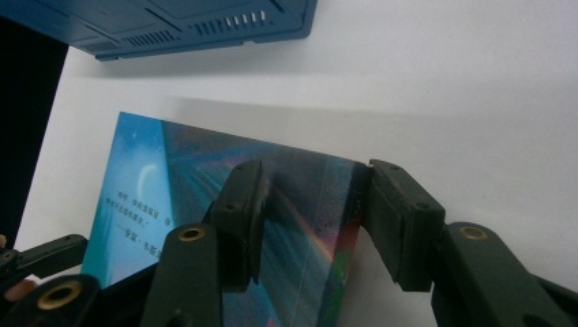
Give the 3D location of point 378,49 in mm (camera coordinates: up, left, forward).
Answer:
(54, -42, 139)

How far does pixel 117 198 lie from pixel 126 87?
13.1 cm

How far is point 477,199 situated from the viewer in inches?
4.30

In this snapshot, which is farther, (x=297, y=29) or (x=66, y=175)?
(x=66, y=175)

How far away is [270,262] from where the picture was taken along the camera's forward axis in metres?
0.093

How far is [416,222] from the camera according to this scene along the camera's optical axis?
0.068m

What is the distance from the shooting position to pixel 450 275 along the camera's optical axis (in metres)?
0.062

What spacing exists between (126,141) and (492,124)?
0.188 m

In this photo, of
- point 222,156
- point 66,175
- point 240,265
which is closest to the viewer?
point 240,265

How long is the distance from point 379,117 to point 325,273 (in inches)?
3.09

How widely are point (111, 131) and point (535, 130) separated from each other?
0.295 metres

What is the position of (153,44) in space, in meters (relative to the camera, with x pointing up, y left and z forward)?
(0.090, 0.102, 0.222)

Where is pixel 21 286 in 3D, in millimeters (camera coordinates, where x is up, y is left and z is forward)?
(-84, 181, 200)

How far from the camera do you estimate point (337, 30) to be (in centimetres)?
15.2

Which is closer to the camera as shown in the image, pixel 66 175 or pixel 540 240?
pixel 540 240

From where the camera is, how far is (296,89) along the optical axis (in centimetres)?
16.1

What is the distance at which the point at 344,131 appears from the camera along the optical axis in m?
0.142

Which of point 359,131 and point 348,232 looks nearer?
point 348,232

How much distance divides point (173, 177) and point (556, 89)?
156 millimetres

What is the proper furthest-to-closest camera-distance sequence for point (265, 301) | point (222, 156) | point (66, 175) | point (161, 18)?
point (66, 175) → point (161, 18) → point (222, 156) → point (265, 301)

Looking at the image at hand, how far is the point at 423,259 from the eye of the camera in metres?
0.071

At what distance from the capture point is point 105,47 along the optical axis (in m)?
0.257

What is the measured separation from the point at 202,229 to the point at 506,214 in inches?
4.07
